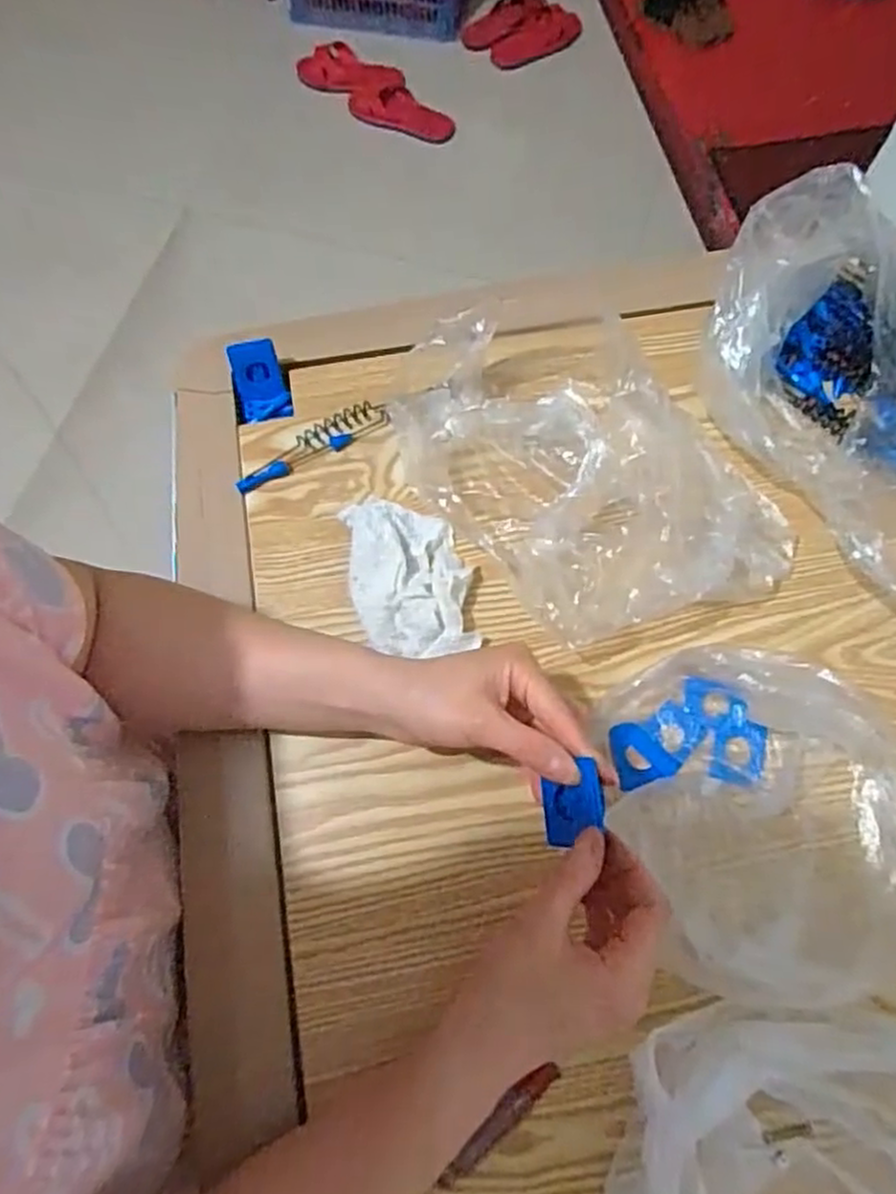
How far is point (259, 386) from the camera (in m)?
0.546
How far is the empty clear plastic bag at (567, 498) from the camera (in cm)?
48.0
